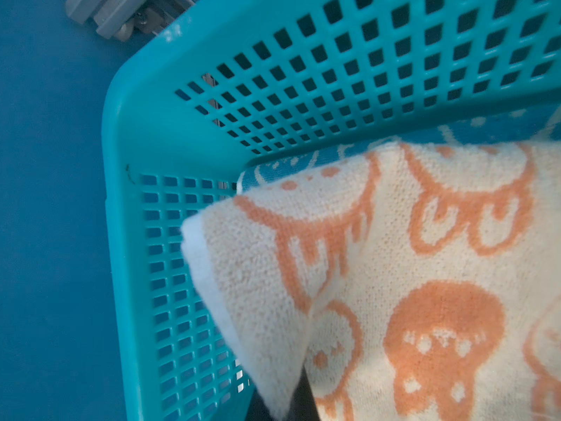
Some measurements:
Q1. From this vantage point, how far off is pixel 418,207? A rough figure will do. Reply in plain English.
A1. Judging by eye, pixel 418,207 is 9 cm from the camera.

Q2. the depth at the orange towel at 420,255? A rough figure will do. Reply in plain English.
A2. The picture puts the orange towel at 420,255 at a depth of 10 cm.

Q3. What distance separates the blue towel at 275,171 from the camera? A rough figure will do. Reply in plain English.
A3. The z-distance from the camera to the blue towel at 275,171 is 18 cm.

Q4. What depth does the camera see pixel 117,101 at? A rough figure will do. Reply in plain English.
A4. The range from the camera to pixel 117,101 is 13 cm.

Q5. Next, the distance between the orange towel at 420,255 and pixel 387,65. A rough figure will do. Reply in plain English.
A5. The actual distance between the orange towel at 420,255 and pixel 387,65 is close to 8 cm.

